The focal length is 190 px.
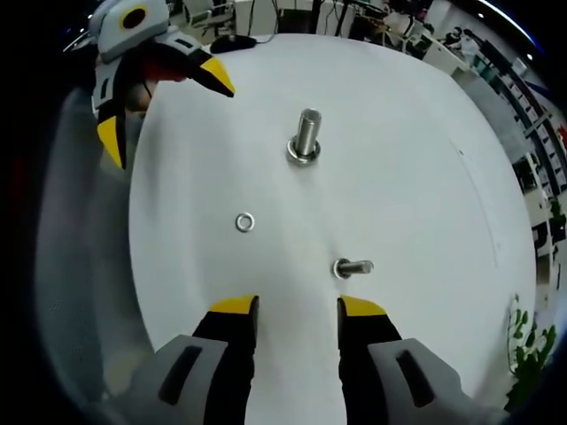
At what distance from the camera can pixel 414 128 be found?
0.815ft

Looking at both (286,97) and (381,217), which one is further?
(286,97)

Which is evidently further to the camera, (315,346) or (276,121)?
(276,121)

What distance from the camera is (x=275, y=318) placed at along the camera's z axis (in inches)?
6.14

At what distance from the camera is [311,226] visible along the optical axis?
0.604 feet

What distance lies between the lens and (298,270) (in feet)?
0.560

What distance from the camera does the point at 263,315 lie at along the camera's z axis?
0.511ft

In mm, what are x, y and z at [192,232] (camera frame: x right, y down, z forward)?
(-99, 16, 173)

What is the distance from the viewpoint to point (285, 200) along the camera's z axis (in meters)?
0.190

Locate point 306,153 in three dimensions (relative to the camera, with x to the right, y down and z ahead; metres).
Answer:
(0.016, -0.065, 0.186)

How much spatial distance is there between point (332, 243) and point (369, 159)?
119 mm

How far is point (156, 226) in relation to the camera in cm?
17.1

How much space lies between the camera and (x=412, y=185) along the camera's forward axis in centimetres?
21.1

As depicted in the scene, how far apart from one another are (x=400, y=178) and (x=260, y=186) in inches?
6.90

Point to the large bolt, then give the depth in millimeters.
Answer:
[306, 136], 163 millimeters

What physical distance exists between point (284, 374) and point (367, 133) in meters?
0.308

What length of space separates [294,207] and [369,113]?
0.661ft

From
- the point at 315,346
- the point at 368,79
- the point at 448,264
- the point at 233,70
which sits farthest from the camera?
the point at 368,79
